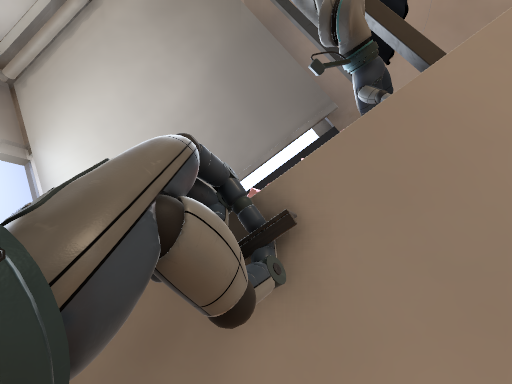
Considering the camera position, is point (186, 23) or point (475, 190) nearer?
point (475, 190)

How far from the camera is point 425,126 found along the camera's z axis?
0.150 metres

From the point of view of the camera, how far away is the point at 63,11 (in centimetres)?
142.5

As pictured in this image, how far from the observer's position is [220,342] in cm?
16.8

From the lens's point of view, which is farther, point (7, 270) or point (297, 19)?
point (297, 19)

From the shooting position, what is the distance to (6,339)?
0.038m

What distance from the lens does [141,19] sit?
4.267 ft

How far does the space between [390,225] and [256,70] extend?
0.996m

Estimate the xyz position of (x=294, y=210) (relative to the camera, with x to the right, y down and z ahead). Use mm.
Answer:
(26, 12, 168)

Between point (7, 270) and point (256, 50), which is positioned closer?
point (7, 270)

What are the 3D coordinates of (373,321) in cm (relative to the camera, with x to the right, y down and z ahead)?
(6.6, 7.3, 14.1)

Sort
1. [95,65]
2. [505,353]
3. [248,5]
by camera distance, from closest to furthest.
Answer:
[505,353] → [248,5] → [95,65]

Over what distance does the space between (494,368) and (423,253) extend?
58 millimetres

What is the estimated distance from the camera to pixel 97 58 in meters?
1.366

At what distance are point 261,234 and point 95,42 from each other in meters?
1.769

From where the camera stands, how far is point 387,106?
160 millimetres

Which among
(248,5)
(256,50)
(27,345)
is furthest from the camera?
(248,5)

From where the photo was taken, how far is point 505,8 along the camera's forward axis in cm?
78.0

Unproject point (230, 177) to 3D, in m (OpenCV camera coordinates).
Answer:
(-0.017, -0.009, 0.163)

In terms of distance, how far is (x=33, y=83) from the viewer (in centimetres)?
153.6

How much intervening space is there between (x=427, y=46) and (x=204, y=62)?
90.2cm

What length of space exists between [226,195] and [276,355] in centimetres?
10.4

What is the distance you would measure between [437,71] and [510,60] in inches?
1.37
